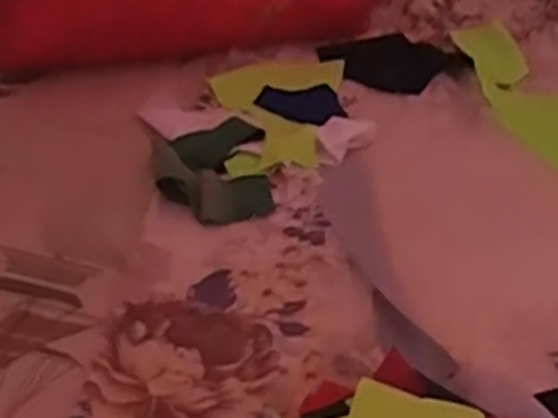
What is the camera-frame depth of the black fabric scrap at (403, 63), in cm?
111.8
